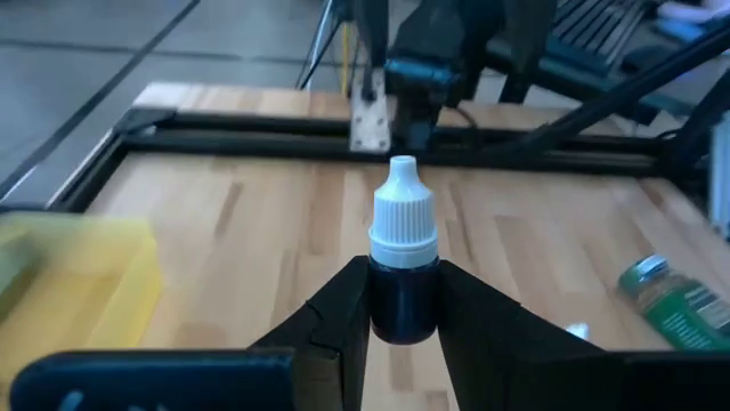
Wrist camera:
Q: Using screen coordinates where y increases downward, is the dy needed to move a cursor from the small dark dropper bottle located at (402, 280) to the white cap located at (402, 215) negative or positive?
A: negative
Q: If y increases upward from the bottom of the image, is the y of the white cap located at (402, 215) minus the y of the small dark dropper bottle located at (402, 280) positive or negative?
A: positive
